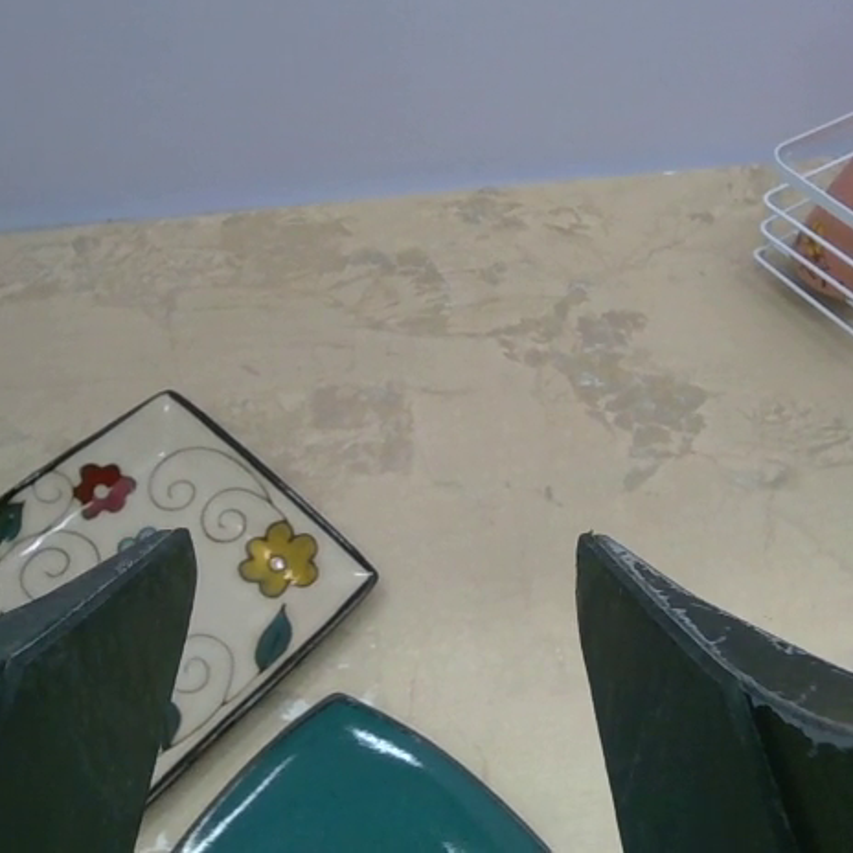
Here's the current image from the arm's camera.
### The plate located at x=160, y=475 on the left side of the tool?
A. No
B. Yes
B

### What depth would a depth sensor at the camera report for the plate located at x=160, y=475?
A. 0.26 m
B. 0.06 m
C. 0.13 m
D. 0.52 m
D

